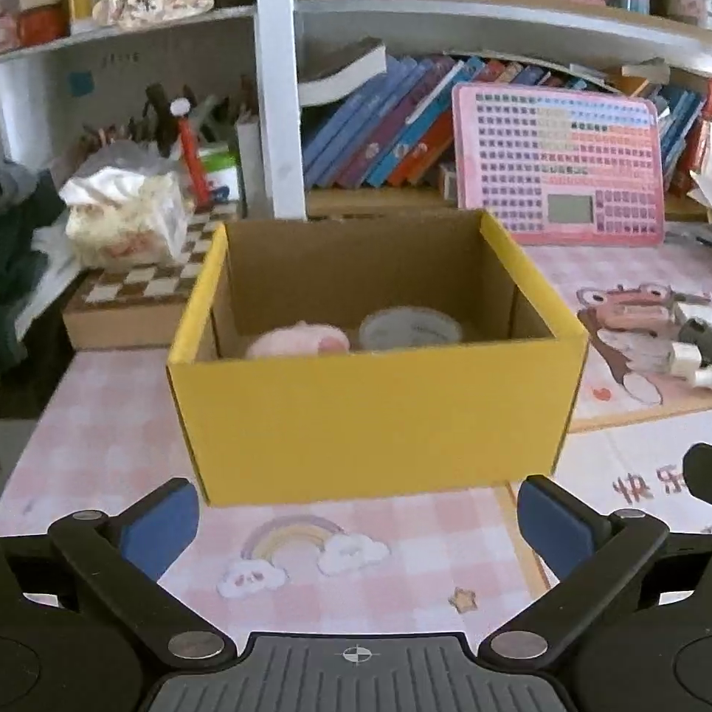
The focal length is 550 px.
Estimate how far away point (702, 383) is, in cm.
42.5
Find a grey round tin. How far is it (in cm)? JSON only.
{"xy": [410, 329], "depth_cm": 45.9}
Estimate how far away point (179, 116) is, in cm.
62.1
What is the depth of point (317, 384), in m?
0.297
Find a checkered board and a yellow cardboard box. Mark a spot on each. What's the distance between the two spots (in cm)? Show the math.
Checkered board: at (137, 292), depth ≈ 49.8 cm
Yellow cardboard box: at (373, 417), depth ≈ 31.5 cm
Offset across the image ≈ 24.1 cm
Depth offset = 49.8 - 31.5 = 18.3 cm
Distance = √(offset across the image² + depth offset²) = √(24.1² + 18.3²) = 30.3 cm
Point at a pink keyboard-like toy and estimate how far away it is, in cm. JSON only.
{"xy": [561, 167], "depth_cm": 67.6}
